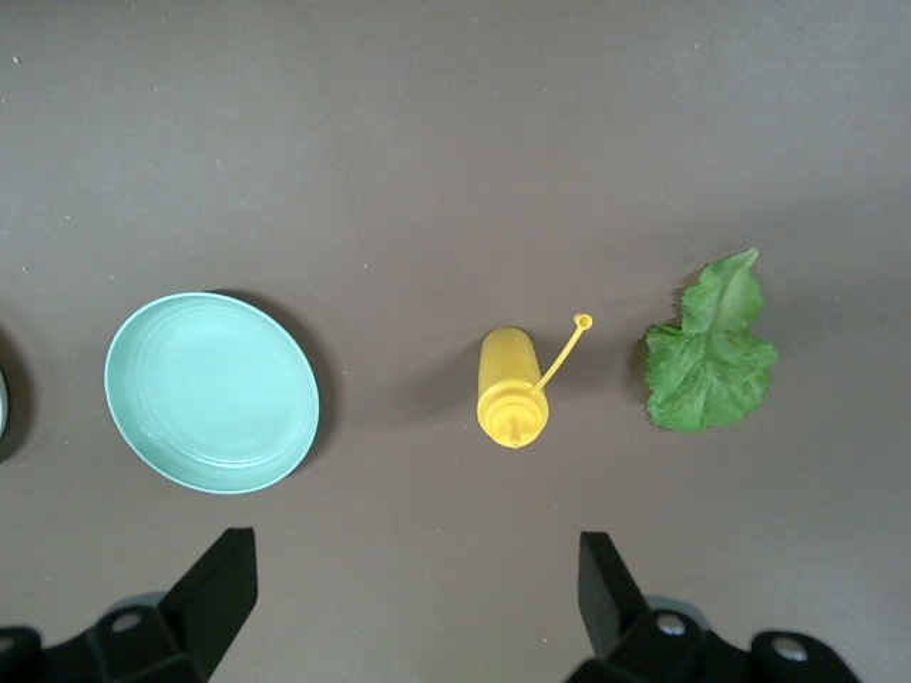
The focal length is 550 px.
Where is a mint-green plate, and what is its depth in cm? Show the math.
Pixel: (209, 387)
Edges: (107, 393), (318, 393)
Span in pixels = 318 - 107 = 211 px
Actual span ≈ 19.8 cm
Depth = focal length * actual span / span in pixels = 550 * 19.8 / 211 = 51.6 cm
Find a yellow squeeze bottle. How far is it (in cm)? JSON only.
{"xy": [514, 411], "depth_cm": 35.6}
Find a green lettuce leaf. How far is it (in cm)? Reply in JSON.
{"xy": [706, 377], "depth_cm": 48.9}
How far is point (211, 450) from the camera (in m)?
0.538
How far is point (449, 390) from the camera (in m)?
0.515
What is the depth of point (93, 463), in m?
0.556
